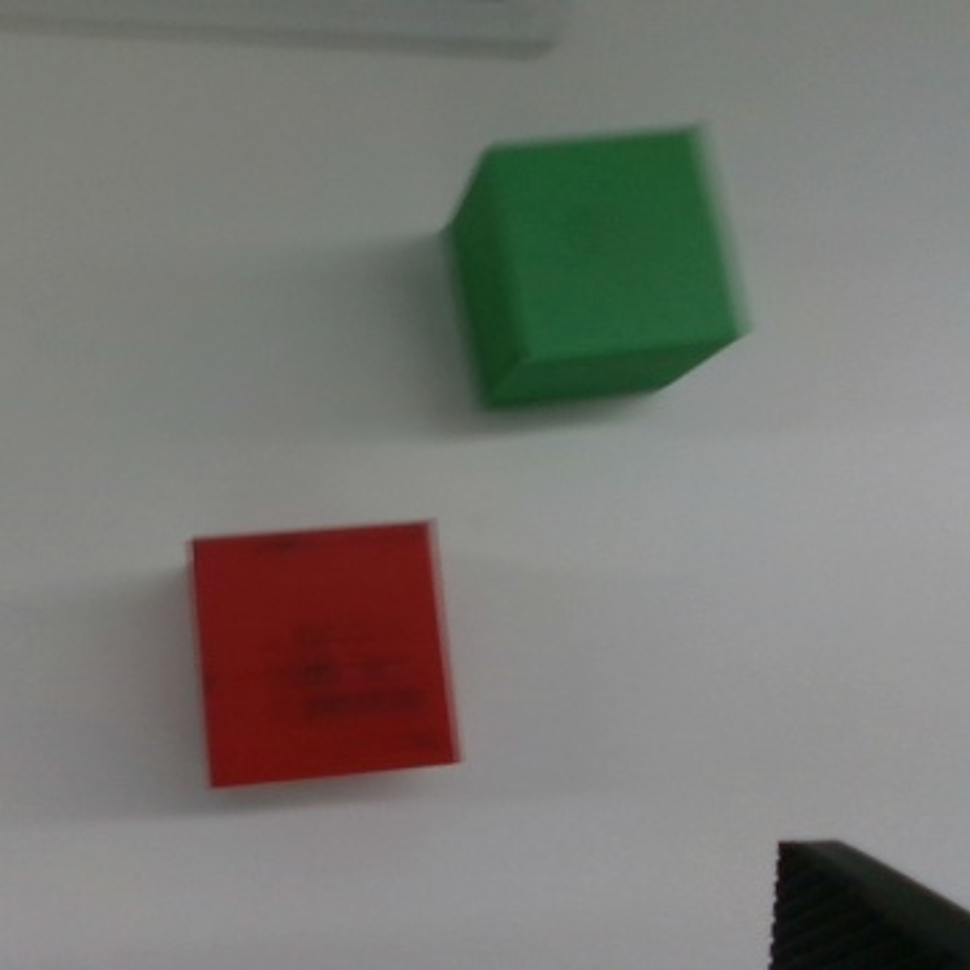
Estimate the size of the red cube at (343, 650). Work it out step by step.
Real span ≈ 4.8 cm
Edge pixels: (199, 665), (443, 640)
Apparent span = √((443 - 199)² + (665 - 640)²) = 245 px
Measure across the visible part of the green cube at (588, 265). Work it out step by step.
Real span ≈ 6.5 cm
Edge pixels: (457, 292), (726, 238)
Apparent span = √((726 - 457)² + (292 - 238)²) = 274 px
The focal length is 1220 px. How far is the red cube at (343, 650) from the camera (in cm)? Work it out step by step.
Distance from the camera = focal length · real span / apparent span = 1220 · 4.8 / 245 = 23.9 cm
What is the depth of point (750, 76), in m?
0.320
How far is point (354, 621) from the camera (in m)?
0.238
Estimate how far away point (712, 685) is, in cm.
29.7
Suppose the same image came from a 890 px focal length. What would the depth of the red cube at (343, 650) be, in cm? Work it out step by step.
Distance from the camera = focal length · real span / apparent span = 890 · 4.8 / 245 = 17.4 cm
